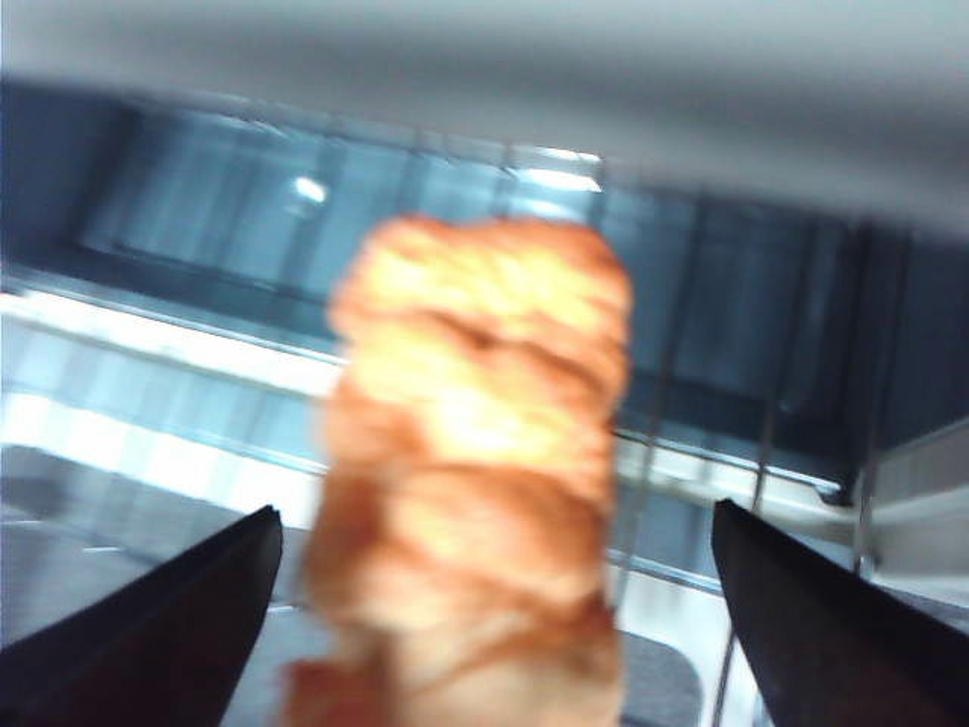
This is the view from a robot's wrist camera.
Operator: Which side of the fingers is the bread at column 456, row 546 on, and how far over (millimeters)? Roughly is fine.
Robot: 7 left
Operator: The bread at column 456, row 546 is how far from the camera (millimeters)? Roughly is fine. Digits only.
Robot: 108
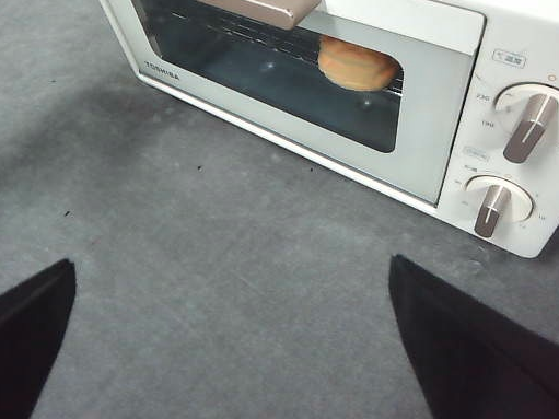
Operator: Which side of the fingers is the beige handle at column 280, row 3 on, and how far over (millimeters)? Roughly is fine.
Robot: 24 right
Operator: The beige handle is how far from the camera (millimeters)? Roughly is fine. Digits only.
Robot: 252
